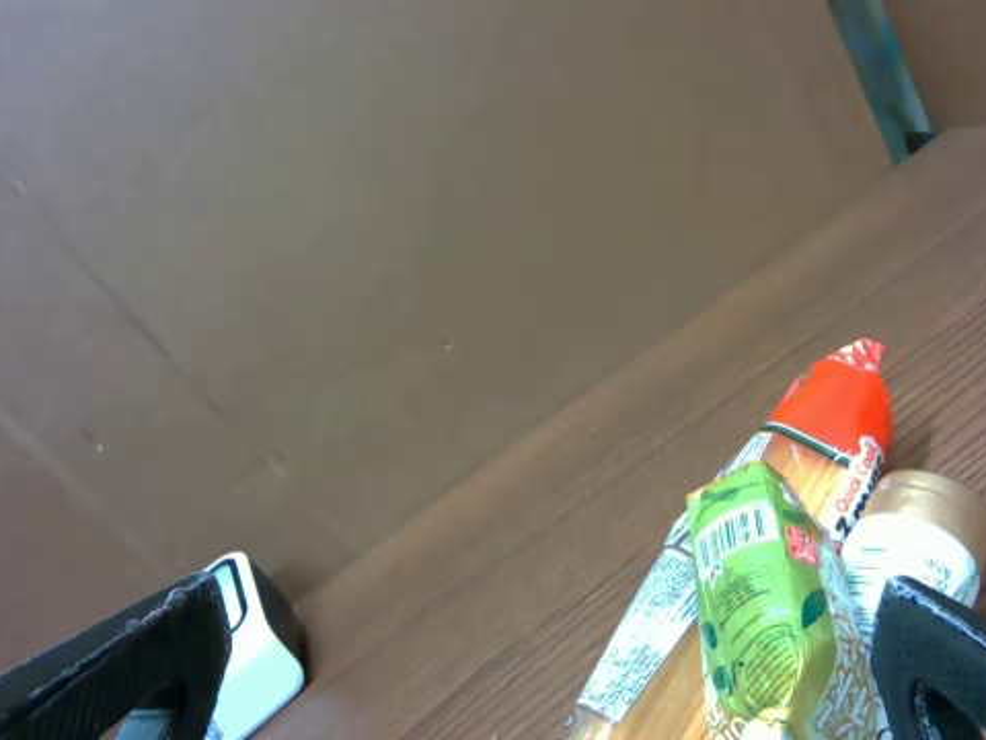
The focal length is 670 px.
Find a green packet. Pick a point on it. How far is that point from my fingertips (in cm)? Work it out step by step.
Where the fingertips would meet: pixel (545, 612), depth ≈ 9.5 cm
Green packet: pixel (787, 677), depth ≈ 19.1 cm
Ahead = object depth - fingertip depth = 19.1 - 9.5 = 9.6 cm
Right of the fingertips ≈ 7.0 cm
Down from the fingertips ≈ 5.4 cm
Total distance = √(ahead² + right² + down²) = √(9.6² + 7.0² + 5.4²) = 13.1 cm
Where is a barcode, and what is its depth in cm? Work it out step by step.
Location: (742, 527)
Edges: (697, 554), (774, 513)
Apparent size = √((774 - 697)² + (554 - 513)²) = 87 px
Physical size ≈ 3.3 cm
Depth = focal length × physical size / apparent size = 670 × 3.3 / 87 = 25.4 cm
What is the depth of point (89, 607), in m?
0.610
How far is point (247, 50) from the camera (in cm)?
53.0
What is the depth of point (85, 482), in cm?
58.3
